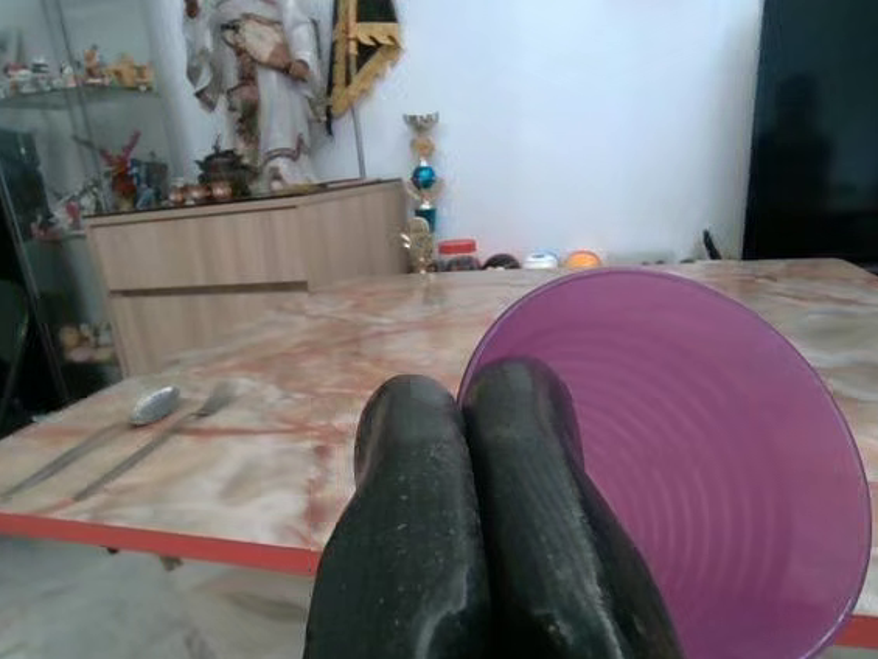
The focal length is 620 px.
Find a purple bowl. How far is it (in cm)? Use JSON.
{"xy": [690, 468], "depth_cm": 13.8}
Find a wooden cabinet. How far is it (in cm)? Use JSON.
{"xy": [249, 255], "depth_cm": 129.4}
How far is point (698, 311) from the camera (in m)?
0.126
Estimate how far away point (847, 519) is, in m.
0.108
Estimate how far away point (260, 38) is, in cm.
144.5
